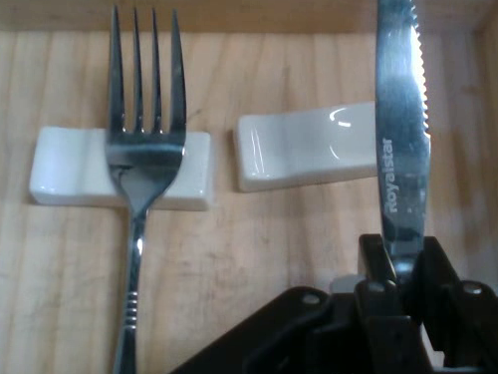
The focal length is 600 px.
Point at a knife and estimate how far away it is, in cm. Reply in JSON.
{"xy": [401, 100], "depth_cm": 17.1}
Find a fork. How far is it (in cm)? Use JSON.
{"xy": [142, 157], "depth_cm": 25.3}
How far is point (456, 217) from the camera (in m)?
0.274
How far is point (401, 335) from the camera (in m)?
0.114
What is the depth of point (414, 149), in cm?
17.1
